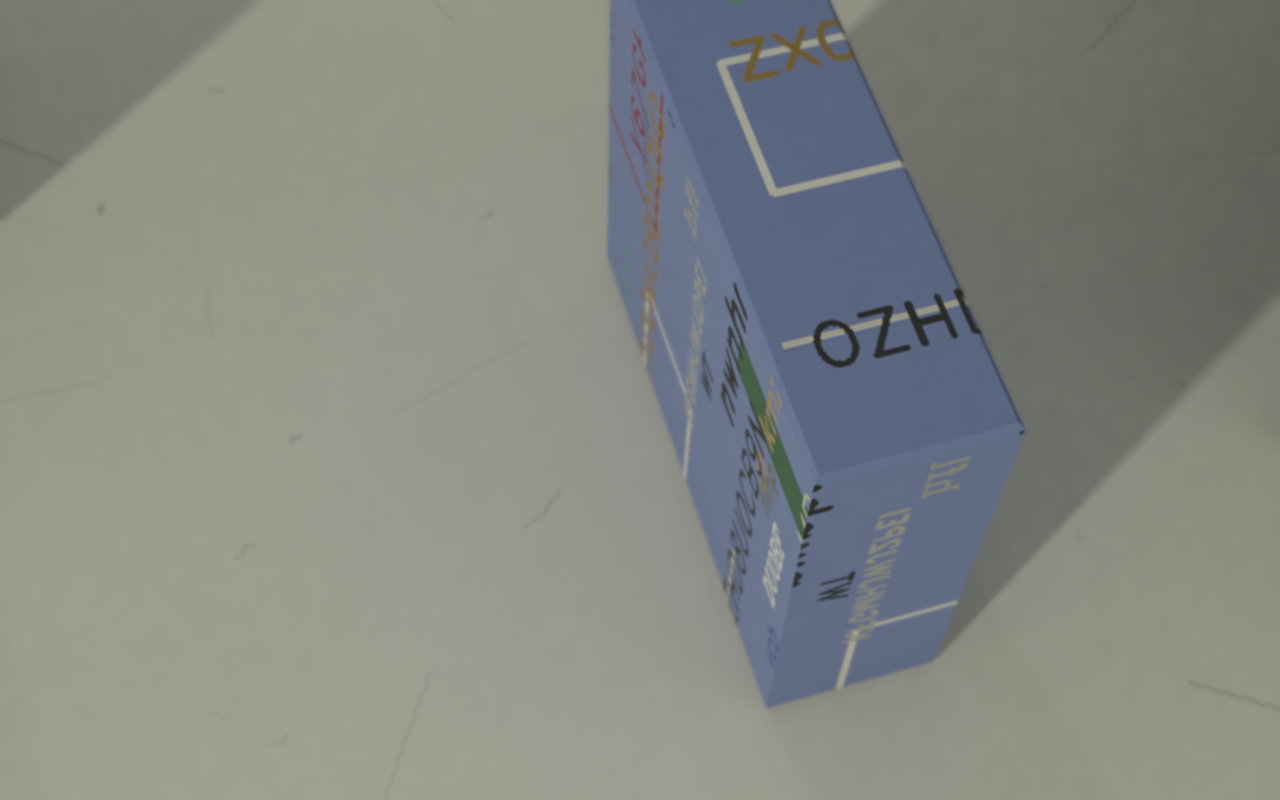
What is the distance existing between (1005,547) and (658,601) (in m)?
0.055

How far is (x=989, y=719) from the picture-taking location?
28.5 centimetres

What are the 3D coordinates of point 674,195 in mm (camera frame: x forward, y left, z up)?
(259, -5, 27)

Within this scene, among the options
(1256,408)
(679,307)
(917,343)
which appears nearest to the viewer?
(917,343)

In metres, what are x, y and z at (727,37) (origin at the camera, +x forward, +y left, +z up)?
(0.255, -0.012, 0.048)

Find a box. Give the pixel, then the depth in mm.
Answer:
[800, 336], 232 mm

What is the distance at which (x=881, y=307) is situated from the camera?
234mm

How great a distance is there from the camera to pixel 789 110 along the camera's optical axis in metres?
0.249

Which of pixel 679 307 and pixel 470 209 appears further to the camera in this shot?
pixel 470 209

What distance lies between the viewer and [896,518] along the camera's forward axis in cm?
23.8

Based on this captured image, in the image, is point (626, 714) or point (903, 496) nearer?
point (903, 496)

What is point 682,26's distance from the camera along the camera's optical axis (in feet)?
0.838

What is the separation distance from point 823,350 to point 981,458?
0.074 ft

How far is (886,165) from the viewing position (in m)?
0.245

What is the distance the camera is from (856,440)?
225 millimetres

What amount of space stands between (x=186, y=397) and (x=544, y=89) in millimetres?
84

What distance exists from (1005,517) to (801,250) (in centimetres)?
8.3

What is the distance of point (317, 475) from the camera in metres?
0.303
